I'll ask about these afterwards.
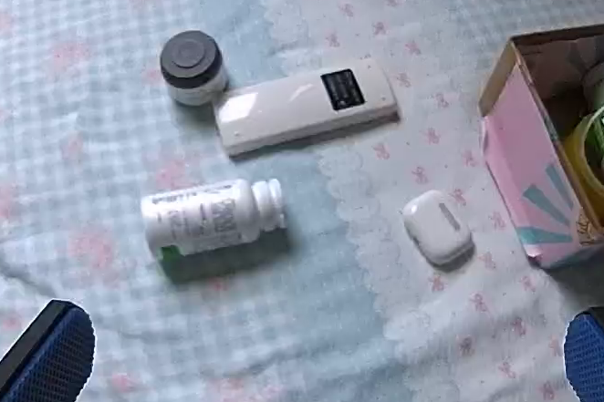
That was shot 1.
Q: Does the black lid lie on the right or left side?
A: left
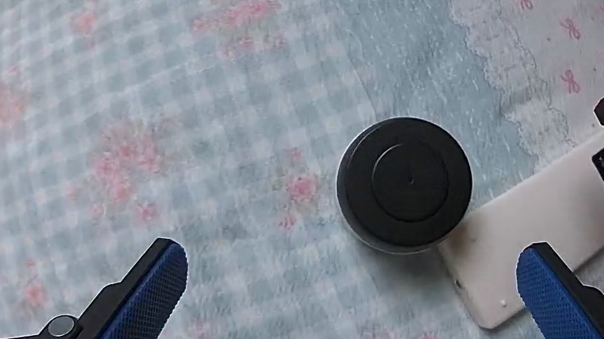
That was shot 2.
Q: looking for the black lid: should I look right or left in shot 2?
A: right
